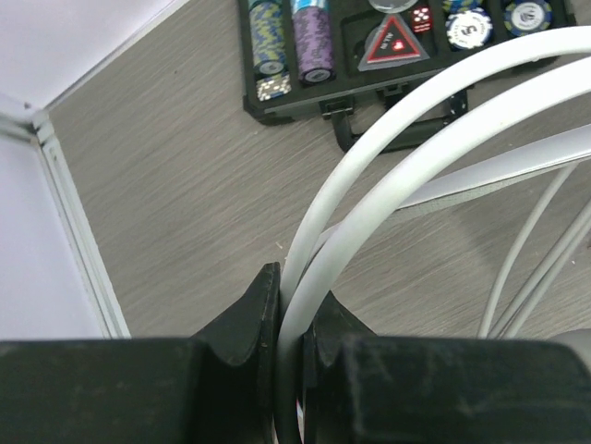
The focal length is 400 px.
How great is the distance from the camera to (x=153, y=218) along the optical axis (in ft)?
1.77

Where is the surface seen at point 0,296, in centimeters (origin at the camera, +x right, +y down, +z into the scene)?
(-36.9, 9.3, 49.3)

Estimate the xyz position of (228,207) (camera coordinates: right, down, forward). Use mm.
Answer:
(-85, -18, 508)

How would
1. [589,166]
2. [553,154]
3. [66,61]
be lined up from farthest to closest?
[66,61], [589,166], [553,154]

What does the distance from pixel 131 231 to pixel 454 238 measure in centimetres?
41.5

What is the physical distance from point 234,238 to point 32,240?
31.6 centimetres

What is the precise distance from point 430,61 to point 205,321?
0.39 m

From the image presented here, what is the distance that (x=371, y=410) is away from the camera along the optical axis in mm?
31

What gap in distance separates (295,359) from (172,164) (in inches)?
19.41

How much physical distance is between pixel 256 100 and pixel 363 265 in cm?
22.2

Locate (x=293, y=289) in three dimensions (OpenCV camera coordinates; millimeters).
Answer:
(-1, 17, 102)

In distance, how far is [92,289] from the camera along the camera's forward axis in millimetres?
595

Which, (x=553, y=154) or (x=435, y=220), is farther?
(x=435, y=220)

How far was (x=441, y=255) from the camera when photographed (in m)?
0.42

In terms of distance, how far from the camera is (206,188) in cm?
52.0

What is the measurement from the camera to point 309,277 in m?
0.09

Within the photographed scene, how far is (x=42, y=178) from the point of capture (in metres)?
0.65

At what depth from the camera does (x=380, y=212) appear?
0.08m

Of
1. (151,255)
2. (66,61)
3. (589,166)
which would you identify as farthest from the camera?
(66,61)

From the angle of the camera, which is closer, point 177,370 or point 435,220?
point 177,370

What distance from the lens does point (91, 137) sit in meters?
0.59

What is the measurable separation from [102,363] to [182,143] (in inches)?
21.07
